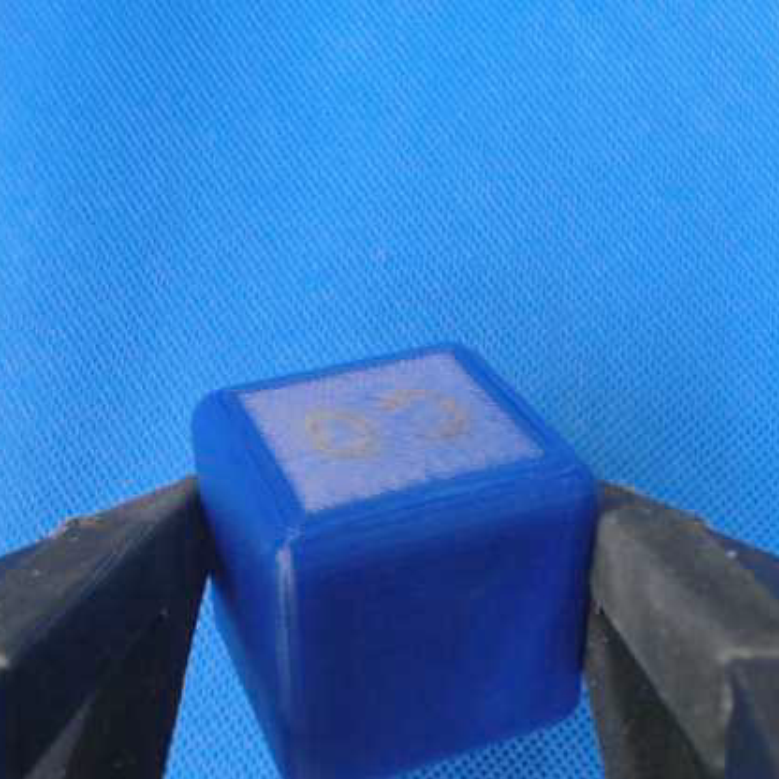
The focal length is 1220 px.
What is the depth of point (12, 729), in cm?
9.5
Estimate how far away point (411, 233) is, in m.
0.219
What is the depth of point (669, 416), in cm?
21.1
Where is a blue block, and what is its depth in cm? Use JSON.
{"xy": [386, 562], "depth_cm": 12.9}
